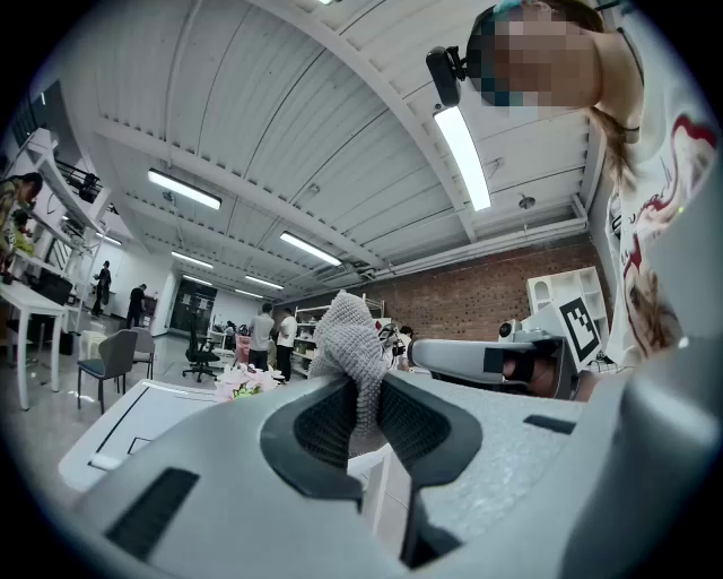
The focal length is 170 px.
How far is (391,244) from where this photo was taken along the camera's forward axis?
3.24 metres

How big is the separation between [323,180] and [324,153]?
0.40 metres

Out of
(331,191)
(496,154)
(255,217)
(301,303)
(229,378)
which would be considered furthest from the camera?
(301,303)

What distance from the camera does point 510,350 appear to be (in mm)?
108

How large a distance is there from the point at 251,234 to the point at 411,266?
11.164 feet

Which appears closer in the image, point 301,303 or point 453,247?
point 453,247

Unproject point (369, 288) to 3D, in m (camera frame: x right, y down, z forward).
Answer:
(0.162, 0.044, 4.225)

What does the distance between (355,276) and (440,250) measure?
204.0 cm

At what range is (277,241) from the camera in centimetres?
342.1

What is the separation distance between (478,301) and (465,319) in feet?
1.18

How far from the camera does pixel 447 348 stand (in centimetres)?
12.8

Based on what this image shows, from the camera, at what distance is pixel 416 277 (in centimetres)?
340.9

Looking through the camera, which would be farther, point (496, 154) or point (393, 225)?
point (393, 225)

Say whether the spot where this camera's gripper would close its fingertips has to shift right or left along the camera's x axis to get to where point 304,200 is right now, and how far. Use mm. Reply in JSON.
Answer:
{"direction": "left", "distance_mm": 885}

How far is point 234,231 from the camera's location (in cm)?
305.8

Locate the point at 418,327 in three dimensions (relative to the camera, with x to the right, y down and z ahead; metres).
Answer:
(1.040, 0.762, 3.100)

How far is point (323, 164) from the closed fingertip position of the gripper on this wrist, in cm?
225.7

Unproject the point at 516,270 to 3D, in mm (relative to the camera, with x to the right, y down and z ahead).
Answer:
(2409, -256, 2150)

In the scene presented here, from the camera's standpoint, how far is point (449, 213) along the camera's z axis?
2.17m

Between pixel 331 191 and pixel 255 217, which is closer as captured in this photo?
pixel 331 191

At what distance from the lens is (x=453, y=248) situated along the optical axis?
3045 millimetres

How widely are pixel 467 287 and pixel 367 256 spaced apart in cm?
199.5

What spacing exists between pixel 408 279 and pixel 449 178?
221.7cm

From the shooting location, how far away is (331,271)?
430.9cm

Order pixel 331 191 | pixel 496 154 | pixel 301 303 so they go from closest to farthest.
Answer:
pixel 496 154 < pixel 331 191 < pixel 301 303

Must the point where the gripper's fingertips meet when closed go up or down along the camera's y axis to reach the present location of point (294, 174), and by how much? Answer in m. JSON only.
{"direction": "up", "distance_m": 1.487}

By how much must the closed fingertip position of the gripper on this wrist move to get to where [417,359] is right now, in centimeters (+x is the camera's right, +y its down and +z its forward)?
(3.9, 0.9, 2.9)
